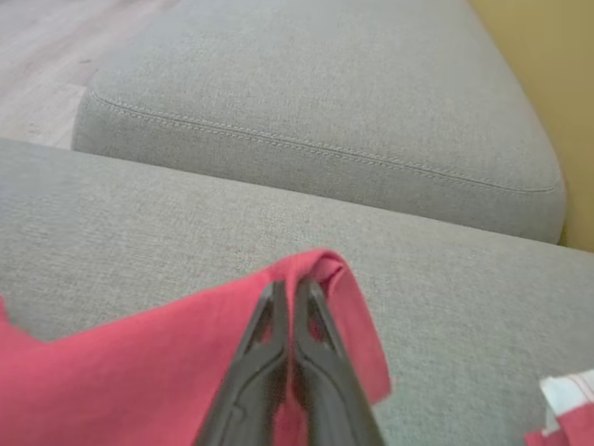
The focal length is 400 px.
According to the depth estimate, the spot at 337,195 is 410 mm from the camera.
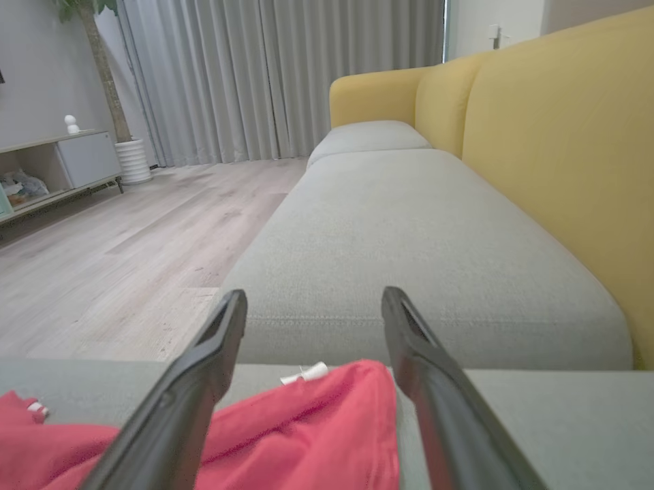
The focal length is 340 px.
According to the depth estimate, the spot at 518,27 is 1540 mm from the camera.
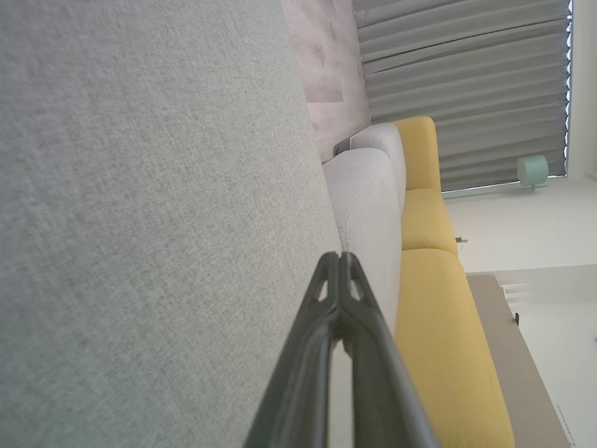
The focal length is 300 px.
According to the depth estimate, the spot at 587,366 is 1268 mm from the camera.
